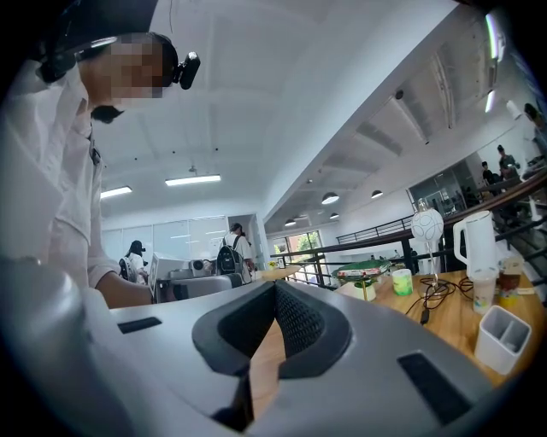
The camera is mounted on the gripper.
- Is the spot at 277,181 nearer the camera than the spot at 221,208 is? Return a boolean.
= true
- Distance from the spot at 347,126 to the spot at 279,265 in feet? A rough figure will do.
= 8
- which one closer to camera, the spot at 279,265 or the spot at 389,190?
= spot at 279,265
